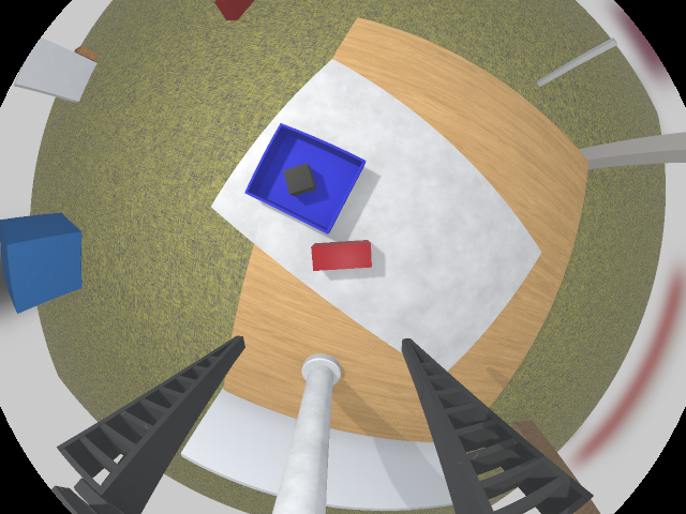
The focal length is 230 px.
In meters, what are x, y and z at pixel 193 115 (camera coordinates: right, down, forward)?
(-0.838, -0.796, 0.943)

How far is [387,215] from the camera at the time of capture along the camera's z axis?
1.439ft

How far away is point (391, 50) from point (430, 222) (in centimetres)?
40.7

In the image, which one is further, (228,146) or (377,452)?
(228,146)

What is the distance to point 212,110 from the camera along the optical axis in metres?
0.943

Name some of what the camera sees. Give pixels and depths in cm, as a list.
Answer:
- tray [324,171]: 42.2 cm
- block [341,255]: 40.2 cm
- cube [299,180]: 38.3 cm

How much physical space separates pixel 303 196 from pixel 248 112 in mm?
899

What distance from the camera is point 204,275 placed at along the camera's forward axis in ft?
3.612

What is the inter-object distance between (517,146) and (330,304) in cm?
57.8

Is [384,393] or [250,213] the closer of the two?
[250,213]

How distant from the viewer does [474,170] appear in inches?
16.46

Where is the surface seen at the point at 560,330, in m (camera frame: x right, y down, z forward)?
(1.648, 0.558, 1.156)

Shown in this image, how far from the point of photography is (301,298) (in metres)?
0.471

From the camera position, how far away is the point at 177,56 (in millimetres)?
848

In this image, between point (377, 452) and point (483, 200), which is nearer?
point (483, 200)

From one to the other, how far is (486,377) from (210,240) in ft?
4.250

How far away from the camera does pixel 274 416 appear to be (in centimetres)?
53.9

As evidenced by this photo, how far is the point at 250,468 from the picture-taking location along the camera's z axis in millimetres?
345
